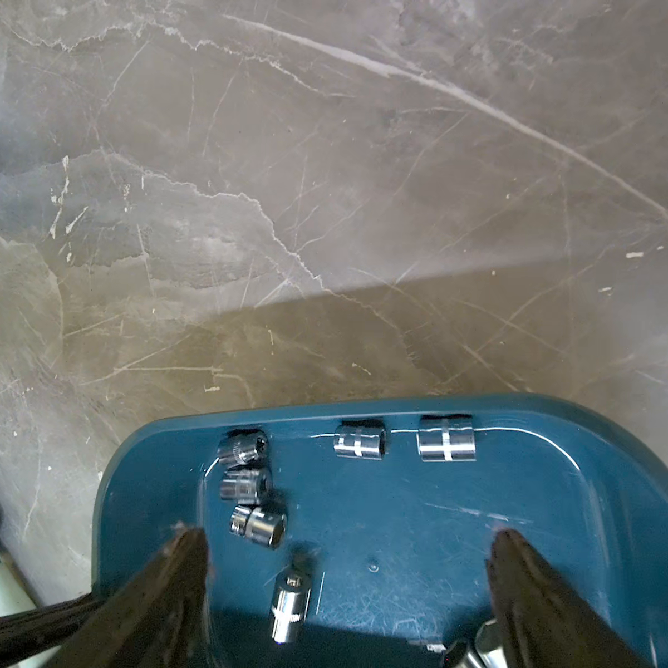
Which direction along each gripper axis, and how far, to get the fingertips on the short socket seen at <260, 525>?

left: 4.3 centimeters, then down: 9.4 centimeters, then forward: 8.0 centimeters

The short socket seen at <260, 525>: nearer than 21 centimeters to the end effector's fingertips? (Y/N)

Y

